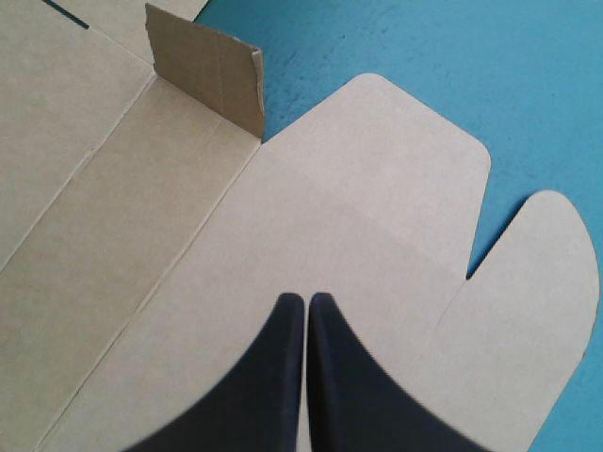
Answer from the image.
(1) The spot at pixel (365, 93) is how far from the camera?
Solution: 360 millimeters
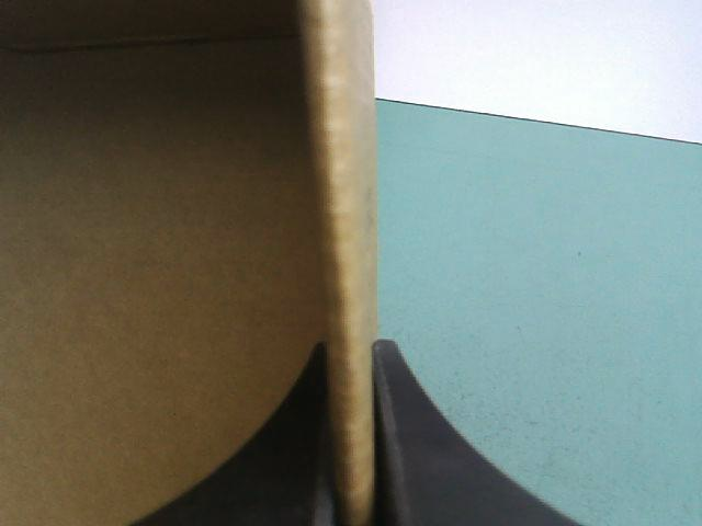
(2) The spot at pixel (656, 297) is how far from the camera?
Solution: 435 millimeters
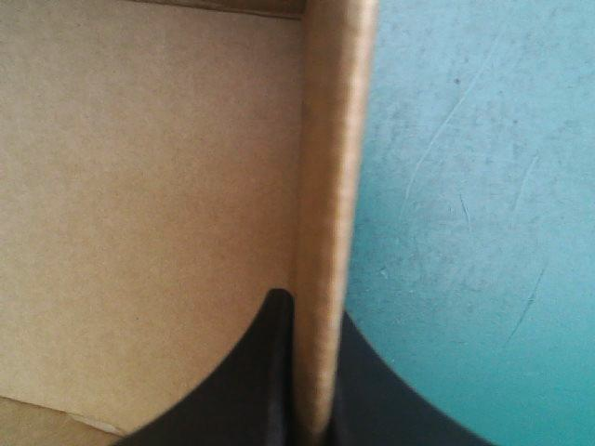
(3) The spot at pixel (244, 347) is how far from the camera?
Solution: 89 millimeters
